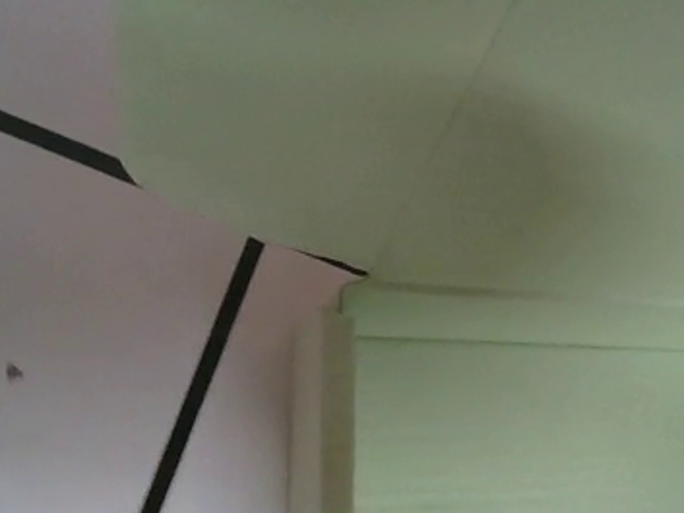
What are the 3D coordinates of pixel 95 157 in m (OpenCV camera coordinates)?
(-0.049, -0.020, 0.162)

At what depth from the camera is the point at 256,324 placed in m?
0.162

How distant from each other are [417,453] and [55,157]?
0.095 meters

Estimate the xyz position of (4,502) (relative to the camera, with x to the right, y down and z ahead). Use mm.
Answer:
(-61, 45, 146)

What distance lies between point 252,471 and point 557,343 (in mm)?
73

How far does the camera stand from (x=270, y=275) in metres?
0.165

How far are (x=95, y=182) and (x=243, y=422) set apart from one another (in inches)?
2.22

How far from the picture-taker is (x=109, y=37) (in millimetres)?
167

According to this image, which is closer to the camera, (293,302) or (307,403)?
(307,403)

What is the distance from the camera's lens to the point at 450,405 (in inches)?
6.61

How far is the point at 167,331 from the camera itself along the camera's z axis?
6.22 inches

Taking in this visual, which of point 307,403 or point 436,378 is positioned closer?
point 307,403

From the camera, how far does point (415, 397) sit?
16.7 centimetres

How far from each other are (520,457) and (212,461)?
6.8cm

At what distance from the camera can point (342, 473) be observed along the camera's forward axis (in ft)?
0.404

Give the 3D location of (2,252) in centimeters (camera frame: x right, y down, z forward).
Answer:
(-6.4, 0.0, 15.4)

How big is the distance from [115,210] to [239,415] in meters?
0.048

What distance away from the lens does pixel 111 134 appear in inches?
6.42

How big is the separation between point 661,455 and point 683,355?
2.6 cm

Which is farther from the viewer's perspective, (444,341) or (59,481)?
(444,341)

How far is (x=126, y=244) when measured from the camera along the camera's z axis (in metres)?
0.160
